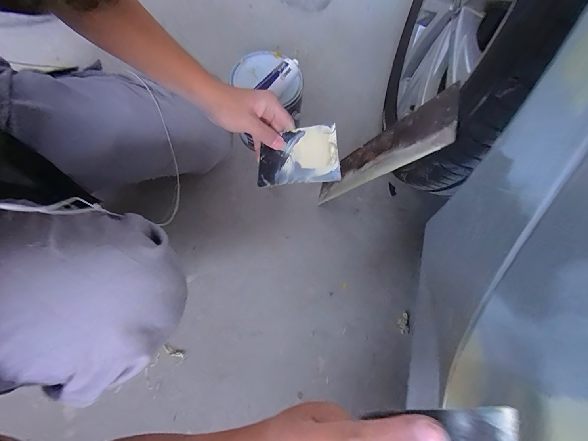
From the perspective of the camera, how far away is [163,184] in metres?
0.611

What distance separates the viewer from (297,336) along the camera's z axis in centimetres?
59.0

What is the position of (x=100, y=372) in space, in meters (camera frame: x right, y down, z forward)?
(-0.160, 0.126, 0.241)

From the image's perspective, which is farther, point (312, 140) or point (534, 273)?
point (312, 140)

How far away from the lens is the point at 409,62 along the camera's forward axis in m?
0.693

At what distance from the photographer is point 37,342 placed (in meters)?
0.220

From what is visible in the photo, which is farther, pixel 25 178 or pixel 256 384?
pixel 256 384

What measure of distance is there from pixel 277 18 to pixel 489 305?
92.8 centimetres

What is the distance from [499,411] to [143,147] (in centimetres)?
54.5

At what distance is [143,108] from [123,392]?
51.0cm

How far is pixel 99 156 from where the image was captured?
454 millimetres

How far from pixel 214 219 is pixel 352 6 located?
926 mm

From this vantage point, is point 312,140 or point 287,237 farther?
point 287,237

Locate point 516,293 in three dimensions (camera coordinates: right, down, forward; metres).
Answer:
(0.152, 0.050, 0.200)

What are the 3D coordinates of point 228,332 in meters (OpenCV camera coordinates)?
(-0.134, 0.226, 0.592)

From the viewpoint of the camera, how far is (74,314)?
0.219 m

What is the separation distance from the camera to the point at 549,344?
170 millimetres

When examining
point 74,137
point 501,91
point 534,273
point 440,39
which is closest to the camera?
point 534,273

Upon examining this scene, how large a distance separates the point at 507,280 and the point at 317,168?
250mm

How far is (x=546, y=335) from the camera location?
173 mm

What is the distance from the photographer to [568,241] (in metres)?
0.169

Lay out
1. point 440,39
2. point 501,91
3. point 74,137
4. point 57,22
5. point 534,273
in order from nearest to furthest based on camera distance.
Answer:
point 534,273 → point 501,91 → point 74,137 → point 440,39 → point 57,22

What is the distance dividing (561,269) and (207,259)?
580mm
